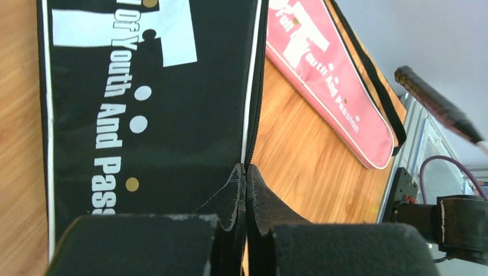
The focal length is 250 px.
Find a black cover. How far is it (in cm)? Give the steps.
Position in the image: (151, 63)
Endpoints: (43, 126), (256, 126)
Apparent size = 256 − 43 = 213 px
Physical size ≈ 15.9 cm
Depth = focal length × physical size / apparent size = 250 × 15.9 / 213 = 18.7 cm
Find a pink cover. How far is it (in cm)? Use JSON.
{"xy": [305, 47], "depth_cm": 36.6}
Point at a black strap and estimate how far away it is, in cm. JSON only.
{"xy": [392, 115], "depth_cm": 48.0}
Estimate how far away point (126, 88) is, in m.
0.19
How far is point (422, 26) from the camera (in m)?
0.48
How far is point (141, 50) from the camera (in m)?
0.19
